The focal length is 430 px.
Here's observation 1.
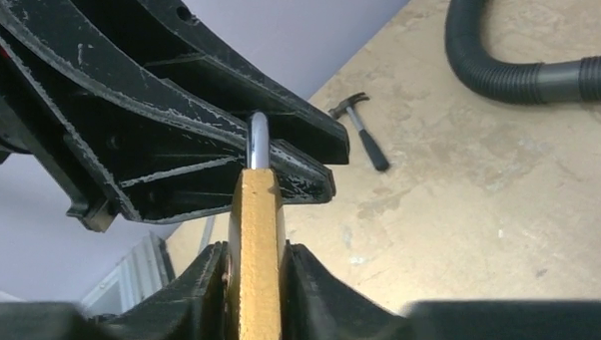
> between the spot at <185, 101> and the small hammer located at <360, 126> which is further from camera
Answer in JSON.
{"result": "small hammer located at <360, 126>"}
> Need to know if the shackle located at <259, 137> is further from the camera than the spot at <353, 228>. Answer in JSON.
{"result": false}
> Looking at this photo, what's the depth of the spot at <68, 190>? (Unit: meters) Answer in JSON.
{"result_m": 0.162}
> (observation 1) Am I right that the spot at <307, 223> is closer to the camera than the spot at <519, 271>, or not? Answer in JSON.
{"result": false}
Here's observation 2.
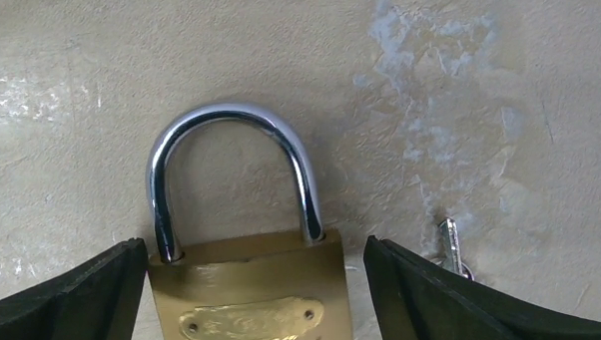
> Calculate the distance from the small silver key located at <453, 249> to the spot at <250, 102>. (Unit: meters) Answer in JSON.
{"result_m": 0.093}
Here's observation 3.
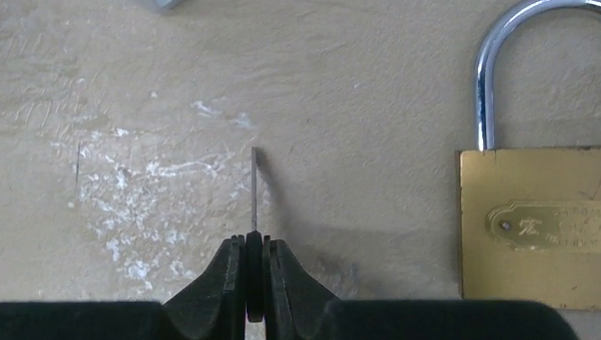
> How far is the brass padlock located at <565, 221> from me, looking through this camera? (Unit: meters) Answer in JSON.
{"result_m": 0.141}
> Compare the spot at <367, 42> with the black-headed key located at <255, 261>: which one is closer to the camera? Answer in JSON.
{"result": "black-headed key located at <255, 261>"}
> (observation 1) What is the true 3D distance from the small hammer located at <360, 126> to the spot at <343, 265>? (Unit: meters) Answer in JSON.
{"result_m": 0.218}
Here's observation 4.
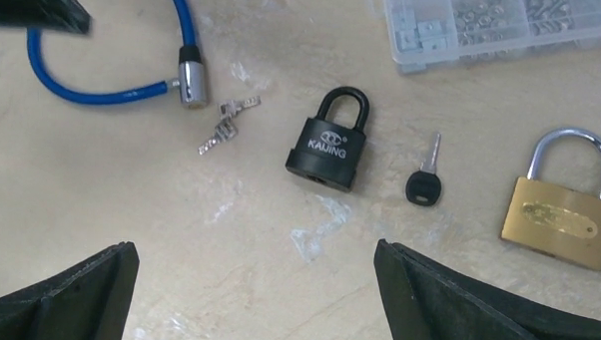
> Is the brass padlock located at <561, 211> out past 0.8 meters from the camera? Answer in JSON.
{"result": false}
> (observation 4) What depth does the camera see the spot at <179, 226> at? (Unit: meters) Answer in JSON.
{"result_m": 0.389}
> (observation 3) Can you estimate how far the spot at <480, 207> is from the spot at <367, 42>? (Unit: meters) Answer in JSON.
{"result_m": 0.070}
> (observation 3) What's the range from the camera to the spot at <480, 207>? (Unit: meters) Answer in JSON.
{"result_m": 0.146}
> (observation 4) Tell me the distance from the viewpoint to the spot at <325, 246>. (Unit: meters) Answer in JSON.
{"result_m": 0.366}
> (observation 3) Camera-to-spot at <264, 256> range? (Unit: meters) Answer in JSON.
{"result_m": 0.131}
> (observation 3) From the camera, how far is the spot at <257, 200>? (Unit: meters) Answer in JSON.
{"result_m": 0.171}
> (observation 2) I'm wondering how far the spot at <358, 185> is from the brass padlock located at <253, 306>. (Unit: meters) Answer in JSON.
{"result_m": 0.056}
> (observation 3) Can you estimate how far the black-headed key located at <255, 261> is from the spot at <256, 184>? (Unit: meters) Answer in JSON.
{"result_m": 0.046}
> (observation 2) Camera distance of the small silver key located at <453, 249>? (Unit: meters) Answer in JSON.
{"result_m": 0.167}
